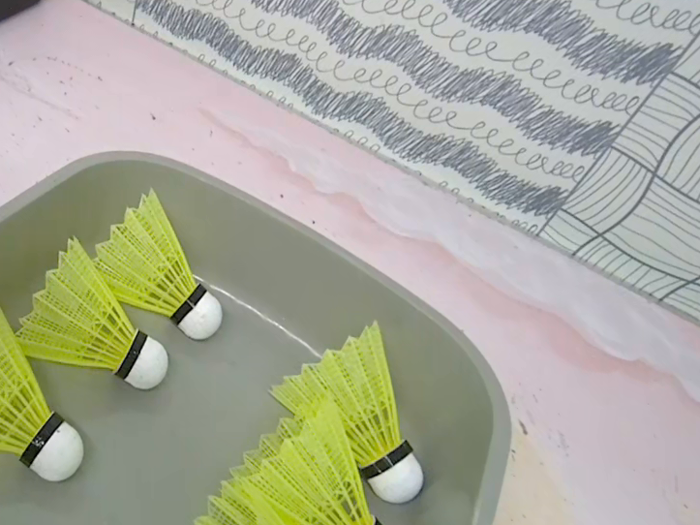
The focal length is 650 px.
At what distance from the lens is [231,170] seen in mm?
504

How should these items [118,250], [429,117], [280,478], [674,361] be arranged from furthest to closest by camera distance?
[429,117], [674,361], [118,250], [280,478]

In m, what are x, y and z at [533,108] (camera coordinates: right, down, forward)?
(0.125, -0.106, 0.585)

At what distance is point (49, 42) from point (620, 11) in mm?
421

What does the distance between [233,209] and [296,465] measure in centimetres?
15.3

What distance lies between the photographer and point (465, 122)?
60.4cm

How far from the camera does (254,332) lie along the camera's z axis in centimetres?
38.9

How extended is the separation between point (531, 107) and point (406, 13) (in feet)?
0.380

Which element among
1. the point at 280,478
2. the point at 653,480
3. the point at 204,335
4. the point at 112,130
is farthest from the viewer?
the point at 112,130

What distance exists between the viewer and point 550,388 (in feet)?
1.546

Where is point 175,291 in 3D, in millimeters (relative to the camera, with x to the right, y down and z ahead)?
(-94, 14, 351)

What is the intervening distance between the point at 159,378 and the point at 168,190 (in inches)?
4.35

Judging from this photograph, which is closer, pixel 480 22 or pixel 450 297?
pixel 450 297

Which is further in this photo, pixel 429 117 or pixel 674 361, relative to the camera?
pixel 429 117

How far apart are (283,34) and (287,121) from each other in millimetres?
79

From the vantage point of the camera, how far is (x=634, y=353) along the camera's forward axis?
1.751ft

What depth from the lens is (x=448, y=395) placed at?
36.2 centimetres

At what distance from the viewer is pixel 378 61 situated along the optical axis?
1.958 ft

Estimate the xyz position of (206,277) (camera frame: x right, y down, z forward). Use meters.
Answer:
(-0.087, 0.008, 0.398)

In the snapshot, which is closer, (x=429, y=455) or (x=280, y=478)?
(x=280, y=478)

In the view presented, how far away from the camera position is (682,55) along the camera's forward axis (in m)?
0.545

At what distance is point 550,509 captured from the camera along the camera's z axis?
0.401 metres

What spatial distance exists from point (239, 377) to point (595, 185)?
349mm
